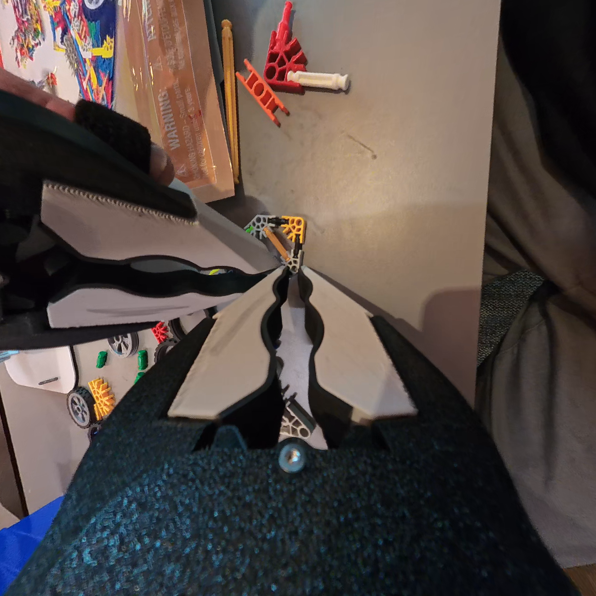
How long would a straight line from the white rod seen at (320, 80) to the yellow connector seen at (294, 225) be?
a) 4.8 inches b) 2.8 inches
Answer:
b) 2.8 inches
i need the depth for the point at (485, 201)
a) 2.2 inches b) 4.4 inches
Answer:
b) 4.4 inches
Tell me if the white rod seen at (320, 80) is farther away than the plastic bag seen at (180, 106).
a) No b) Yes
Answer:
a) No
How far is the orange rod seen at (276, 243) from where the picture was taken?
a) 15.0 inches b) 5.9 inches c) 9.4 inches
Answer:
b) 5.9 inches
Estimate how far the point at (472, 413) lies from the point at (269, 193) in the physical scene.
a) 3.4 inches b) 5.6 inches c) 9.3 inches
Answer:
b) 5.6 inches
